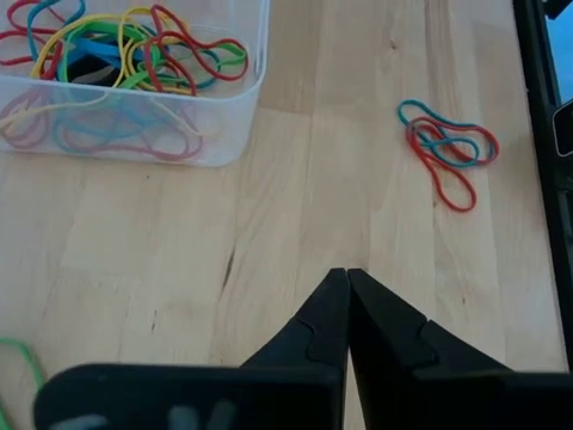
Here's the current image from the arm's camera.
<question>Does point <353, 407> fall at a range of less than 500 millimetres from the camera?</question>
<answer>yes</answer>
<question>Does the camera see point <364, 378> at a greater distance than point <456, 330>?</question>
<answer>no</answer>
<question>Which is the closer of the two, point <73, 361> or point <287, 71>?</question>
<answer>point <73, 361></answer>
